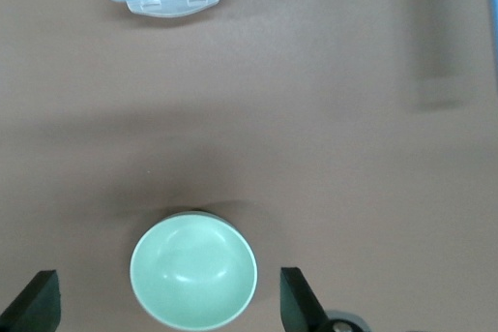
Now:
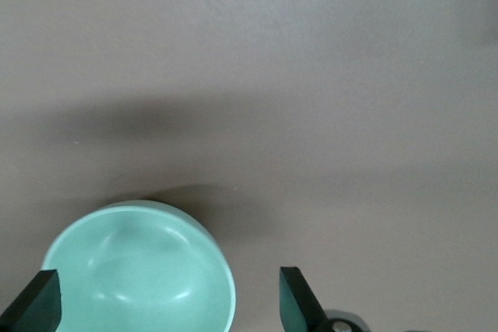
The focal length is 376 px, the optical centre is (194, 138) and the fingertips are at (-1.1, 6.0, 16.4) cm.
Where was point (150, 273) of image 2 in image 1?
[197, 260]
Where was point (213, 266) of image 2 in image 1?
[241, 255]
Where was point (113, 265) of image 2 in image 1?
[172, 255]
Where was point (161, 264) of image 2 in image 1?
[204, 254]
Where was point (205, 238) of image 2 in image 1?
[238, 235]
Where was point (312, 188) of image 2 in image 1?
[308, 204]
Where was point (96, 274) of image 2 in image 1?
[159, 262]
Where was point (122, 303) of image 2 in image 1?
[178, 281]
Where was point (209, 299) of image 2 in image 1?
[239, 277]
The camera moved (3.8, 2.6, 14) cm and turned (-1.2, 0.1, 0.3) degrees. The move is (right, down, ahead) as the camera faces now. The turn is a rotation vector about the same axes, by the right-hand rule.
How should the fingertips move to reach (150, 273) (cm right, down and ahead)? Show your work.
Match in image 1: (197, 260)
Lens distortion: small
With the camera's turn undone = (197, 260) rotated by (1.2, -0.1, -0.3) degrees = (197, 251)
Parallax in x = 197 − 150 = 47 px
Pixels from centre = 197 − 194 = 3 px
Depth = (focal length × move right − pixels from centre × move ahead) ÷ parallax = (376 × 3.8 − 3 × 14) ÷ 47 = (1428.8 − 42) ÷ 47 = 1386.8 ÷ 47 = 29.5 cm
Right of the camera = (x − centre x) × depth ÷ focal length = (150 − 194) × 29.5 ÷ 376 = -3.5 cm
Down from the camera = (y − centre y) × depth ÷ focal length = (273 − 138) × 29.5 ÷ 376 = 10.6 cm
Offset = (right, down, depth) − fingertips = (-3.5, 10.6, 29.5) − (-1.1, 6.0, 16.4) = (-2.4, 4.6, 13.1) cm
If I closed now, would that point be between the fingertips? no
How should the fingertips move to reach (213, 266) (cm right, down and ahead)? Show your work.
Match in image 1: (241, 255)
Lens distortion: small
With the camera's turn undone = (241, 255) rotated by (1.2, -0.1, -0.3) degrees = (241, 246)
Parallax in x = 241 − 213 = 28 px
Pixels from centre = 241 − 194 = 47 px
Depth = (focal length × move right − pixels from centre × move ahead) ÷ parallax = (376 × 3.8 − 47 × 14) ÷ 28 = (1428.8 − 658) ÷ 28 = 770.8 ÷ 28 = 27.5 cm
Right of the camera = (x − centre x) × depth ÷ focal length = (213 − 194) × 27.5 ÷ 376 = 1.4 cm
Down from the camera = (y − centre y) × depth ÷ focal length = (266 − 138) × 27.5 ÷ 376 = 9.4 cm
Offset = (right, down, depth) − fingertips = (1.4, 9.4, 27.5) − (-1.1, 6.0, 16.4) = (2.5, 3.4, 11.1) cm
If I closed now, would that point be between the fingertips? no
